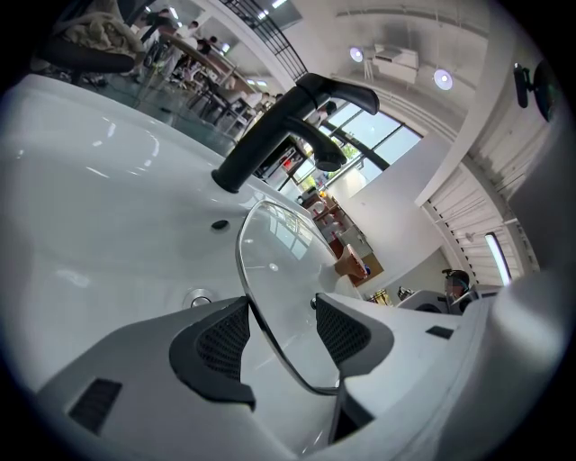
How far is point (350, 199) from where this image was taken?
336.6 centimetres

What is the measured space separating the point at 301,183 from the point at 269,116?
474.1cm

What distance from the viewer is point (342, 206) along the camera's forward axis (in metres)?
3.44

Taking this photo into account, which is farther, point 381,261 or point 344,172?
point 344,172

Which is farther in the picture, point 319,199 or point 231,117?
point 319,199

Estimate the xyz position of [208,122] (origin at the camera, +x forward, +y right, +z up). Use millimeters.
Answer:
(1836, -1315, 1785)

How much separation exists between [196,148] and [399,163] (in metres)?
4.38

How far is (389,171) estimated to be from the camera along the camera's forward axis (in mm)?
2905

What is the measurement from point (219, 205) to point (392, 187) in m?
4.00

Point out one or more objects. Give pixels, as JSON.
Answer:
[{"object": "white sink", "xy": [89, 207]}, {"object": "glass pot lid", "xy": [280, 261]}]

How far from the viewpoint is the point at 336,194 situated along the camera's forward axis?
3.88 m

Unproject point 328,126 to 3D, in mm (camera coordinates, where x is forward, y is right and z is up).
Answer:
(4322, 1689, 3750)

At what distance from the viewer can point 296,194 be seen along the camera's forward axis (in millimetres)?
3719

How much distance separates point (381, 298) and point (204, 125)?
4881mm

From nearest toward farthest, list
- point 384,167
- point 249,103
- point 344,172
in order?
1. point 249,103
2. point 384,167
3. point 344,172

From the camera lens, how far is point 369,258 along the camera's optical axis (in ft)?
9.05

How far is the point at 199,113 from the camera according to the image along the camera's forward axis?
1683 mm

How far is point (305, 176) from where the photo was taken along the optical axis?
14.959ft
